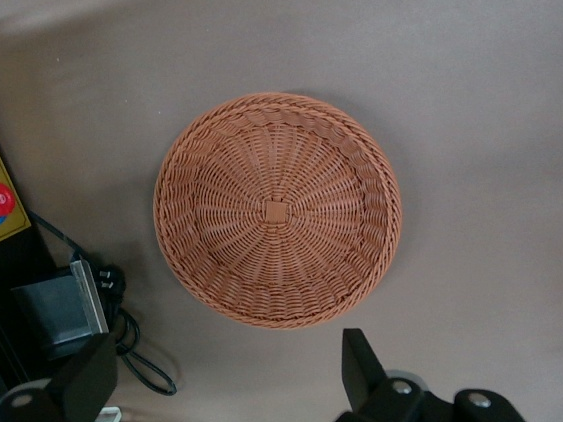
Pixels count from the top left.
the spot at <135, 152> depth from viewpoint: 0.501 m.
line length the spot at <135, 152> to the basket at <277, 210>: 0.199 m.
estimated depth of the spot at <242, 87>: 0.466 m.
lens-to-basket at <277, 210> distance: 0.499 m.
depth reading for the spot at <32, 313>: 0.494 m.
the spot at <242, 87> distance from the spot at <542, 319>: 0.508 m.
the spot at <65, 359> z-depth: 0.519 m.
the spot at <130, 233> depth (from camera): 0.537 m.
